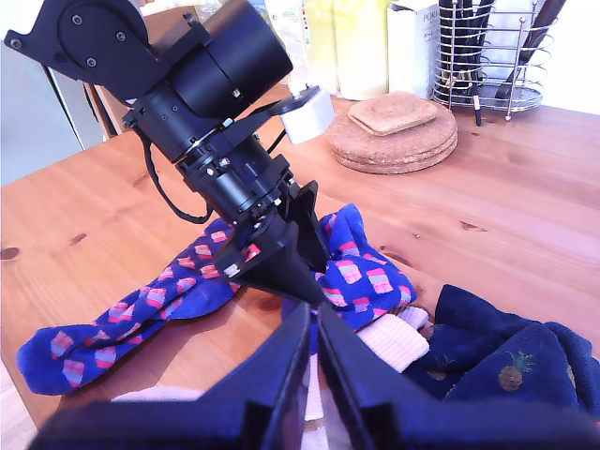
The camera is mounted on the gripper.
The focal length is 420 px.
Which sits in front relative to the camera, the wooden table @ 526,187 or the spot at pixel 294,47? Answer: The wooden table @ 526,187.
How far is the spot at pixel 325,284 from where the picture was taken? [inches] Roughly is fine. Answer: About 13in.
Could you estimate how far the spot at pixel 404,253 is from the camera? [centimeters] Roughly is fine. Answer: About 43cm.
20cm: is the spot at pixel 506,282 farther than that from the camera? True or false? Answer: True.
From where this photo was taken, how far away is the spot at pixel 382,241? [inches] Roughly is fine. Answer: About 18in.
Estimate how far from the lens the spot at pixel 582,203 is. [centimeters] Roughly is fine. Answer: About 46cm.
